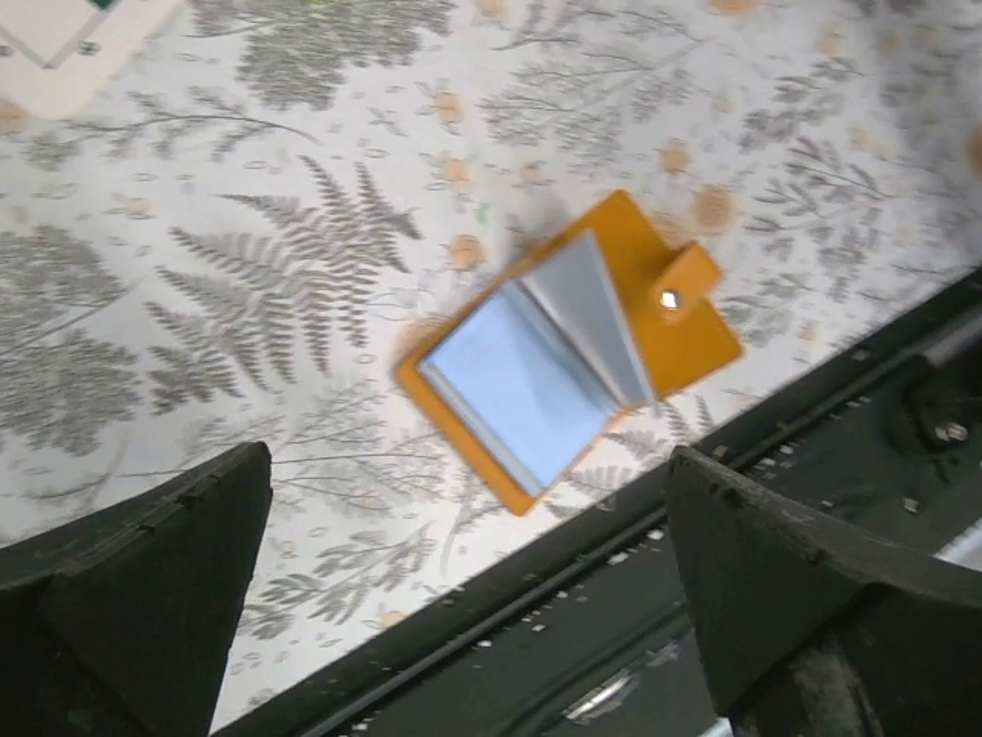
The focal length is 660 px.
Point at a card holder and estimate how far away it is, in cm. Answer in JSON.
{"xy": [593, 330], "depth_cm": 33.5}
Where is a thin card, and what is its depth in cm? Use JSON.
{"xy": [46, 46], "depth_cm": 29.9}
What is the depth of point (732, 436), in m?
0.391
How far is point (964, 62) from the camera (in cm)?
43.7
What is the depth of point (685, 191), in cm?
38.3
